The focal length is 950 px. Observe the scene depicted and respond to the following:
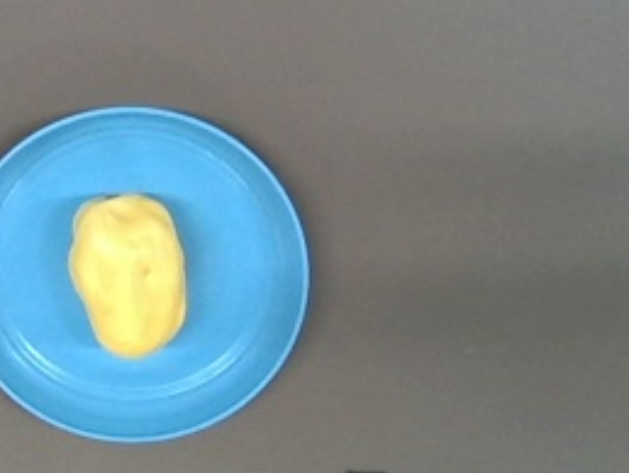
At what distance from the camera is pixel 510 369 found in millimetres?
598

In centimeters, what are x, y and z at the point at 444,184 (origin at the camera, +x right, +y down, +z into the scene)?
(7.2, -3.1, 55.7)

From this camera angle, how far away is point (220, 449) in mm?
587

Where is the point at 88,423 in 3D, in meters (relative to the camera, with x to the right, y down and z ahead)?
(-0.133, 0.110, 0.554)

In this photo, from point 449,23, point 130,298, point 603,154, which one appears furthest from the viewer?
point 603,154

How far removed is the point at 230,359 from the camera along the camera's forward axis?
55.8 centimetres

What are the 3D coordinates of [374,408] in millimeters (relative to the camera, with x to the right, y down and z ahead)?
(33, 102, 593)

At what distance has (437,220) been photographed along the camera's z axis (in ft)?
1.85

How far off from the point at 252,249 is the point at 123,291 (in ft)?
0.28

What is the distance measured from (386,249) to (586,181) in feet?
0.39

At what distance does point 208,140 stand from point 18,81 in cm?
11.0

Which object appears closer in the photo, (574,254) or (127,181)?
(127,181)

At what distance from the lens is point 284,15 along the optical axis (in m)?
0.51

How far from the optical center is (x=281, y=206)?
53.0 cm

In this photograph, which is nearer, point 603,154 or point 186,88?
point 186,88

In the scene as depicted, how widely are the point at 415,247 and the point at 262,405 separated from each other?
13.2 centimetres

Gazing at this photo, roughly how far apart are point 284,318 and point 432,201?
0.11 meters

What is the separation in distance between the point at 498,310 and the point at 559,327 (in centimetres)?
3.8

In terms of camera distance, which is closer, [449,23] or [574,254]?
[449,23]

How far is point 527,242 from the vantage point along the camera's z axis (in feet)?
1.89

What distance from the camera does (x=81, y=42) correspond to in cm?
49.8

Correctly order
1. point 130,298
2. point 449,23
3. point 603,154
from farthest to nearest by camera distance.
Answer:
point 603,154 → point 449,23 → point 130,298

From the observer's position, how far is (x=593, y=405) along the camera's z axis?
61.4 cm
